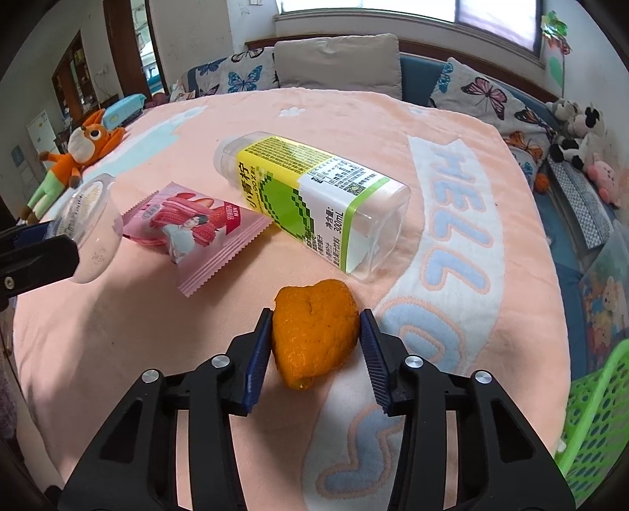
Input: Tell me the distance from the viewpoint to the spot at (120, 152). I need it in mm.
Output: 351 millimeters.
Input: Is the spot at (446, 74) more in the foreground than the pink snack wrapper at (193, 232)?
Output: No.
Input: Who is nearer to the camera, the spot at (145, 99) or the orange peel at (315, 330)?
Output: The orange peel at (315, 330).
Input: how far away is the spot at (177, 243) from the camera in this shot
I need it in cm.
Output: 12.8 centimeters.
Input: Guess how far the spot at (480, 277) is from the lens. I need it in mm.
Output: 141 millimeters.
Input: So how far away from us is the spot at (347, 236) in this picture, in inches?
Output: 4.7 inches.
